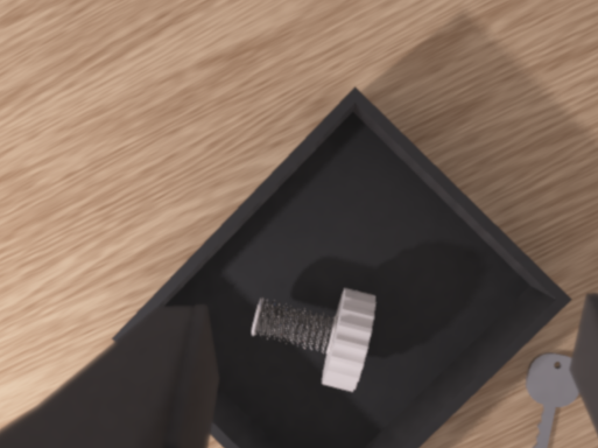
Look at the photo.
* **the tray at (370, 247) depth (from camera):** 355 mm
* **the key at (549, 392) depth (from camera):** 355 mm
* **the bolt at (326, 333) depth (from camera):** 329 mm
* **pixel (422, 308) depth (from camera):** 356 mm
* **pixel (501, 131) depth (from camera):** 351 mm
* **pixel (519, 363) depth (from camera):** 359 mm
